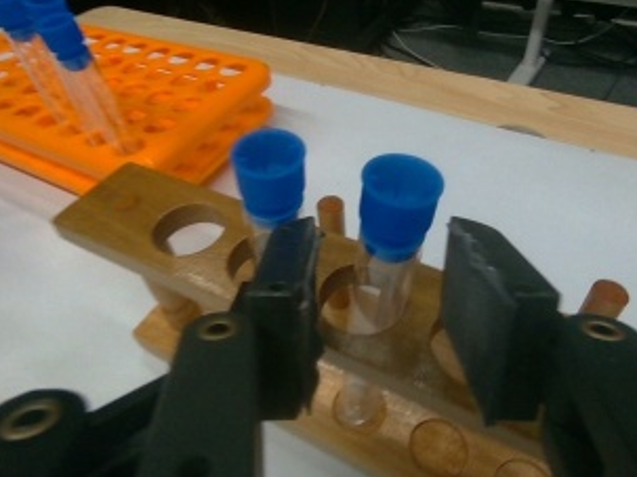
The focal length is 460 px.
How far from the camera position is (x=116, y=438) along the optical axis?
0.212ft

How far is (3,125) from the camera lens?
275 mm

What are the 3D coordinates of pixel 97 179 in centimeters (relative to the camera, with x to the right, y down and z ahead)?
(-12.6, -3.4, 26.5)

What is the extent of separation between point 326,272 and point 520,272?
5.6 centimetres

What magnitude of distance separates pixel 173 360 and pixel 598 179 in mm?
276

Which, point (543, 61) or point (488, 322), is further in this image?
point (543, 61)

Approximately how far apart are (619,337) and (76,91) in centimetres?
23.1

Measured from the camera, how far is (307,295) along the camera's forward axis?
75mm

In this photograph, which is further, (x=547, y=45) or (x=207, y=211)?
(x=547, y=45)

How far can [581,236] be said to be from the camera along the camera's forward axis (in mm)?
234

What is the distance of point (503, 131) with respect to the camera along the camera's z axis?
0.30m

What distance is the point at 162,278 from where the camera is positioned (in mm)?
135

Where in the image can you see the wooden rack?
(207, 242)

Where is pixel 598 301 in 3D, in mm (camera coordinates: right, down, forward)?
(81, 18, 129)

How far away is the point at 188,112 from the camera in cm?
26.1

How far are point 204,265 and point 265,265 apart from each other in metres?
0.06

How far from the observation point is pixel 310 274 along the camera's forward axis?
79 mm

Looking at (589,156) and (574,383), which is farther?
(589,156)
